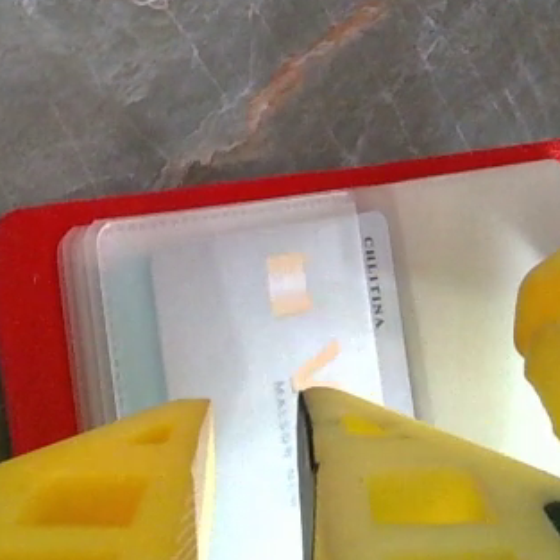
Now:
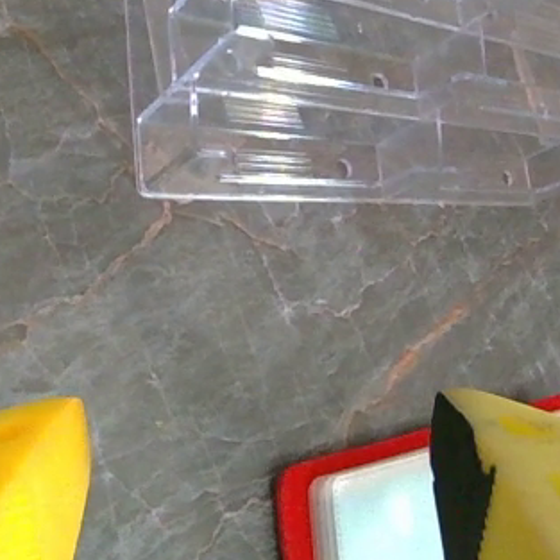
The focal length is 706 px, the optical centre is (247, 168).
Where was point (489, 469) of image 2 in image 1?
on the gripper
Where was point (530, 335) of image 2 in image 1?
[491, 50]
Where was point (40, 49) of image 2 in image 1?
out of view
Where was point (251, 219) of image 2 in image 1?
out of view
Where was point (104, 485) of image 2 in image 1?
out of view
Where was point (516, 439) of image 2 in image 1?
on the gripper
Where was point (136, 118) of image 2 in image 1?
out of view
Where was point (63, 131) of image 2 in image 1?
out of view
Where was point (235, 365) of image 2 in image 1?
out of view
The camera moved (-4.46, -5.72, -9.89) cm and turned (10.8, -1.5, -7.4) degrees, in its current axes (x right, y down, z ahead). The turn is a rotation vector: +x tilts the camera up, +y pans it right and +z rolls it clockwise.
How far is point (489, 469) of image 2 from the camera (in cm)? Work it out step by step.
Match in image 1: it moves with the camera, so can't triangulate
Depth by eye ≈ 7.0 cm
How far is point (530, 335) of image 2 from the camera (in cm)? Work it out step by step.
Match in image 1: (491, 50)
Lens distortion: small
With the camera's turn undone = (491, 50) rotated by (-10.8, 1.5, 7.4) degrees = (514, 217)
Parallax in y = 217 − 335 = -118 px
Pixels from centre = 217 − 168 = 49 px
Depth = (focal length × move down − pixels from centre × move ahead) ÷ parallax = (706 × (-5.72) − 49 × (-9.89)) ÷ (-118) = (-4038.32 − (-484.61)) ÷ (-118) = -3553.71 ÷ (-118) = 30.1 cm
